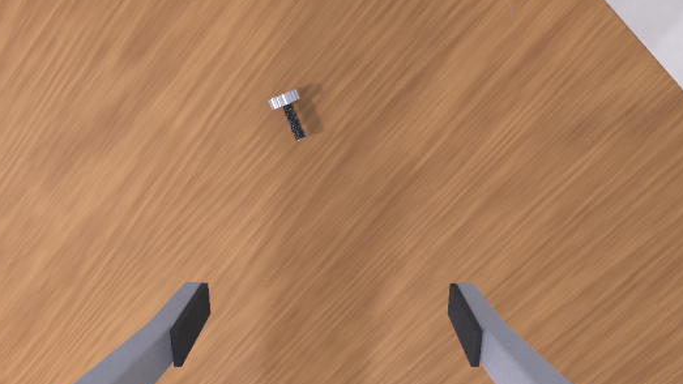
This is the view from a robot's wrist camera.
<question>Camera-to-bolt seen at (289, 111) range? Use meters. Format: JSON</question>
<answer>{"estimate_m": 0.266}</answer>
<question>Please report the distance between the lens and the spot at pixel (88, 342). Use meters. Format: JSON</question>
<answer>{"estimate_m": 0.323}</answer>
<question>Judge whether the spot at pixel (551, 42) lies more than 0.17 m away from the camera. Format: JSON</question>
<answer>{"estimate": true}</answer>
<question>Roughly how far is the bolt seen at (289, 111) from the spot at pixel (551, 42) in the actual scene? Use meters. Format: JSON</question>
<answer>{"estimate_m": 0.167}</answer>
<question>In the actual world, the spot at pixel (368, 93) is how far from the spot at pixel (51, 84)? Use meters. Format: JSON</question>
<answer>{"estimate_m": 0.197}</answer>
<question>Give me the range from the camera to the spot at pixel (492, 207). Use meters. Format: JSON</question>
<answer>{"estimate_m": 0.298}</answer>
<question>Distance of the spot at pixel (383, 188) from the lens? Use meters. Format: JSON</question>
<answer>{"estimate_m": 0.293}</answer>
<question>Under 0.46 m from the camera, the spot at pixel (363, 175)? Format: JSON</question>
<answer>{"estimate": true}</answer>
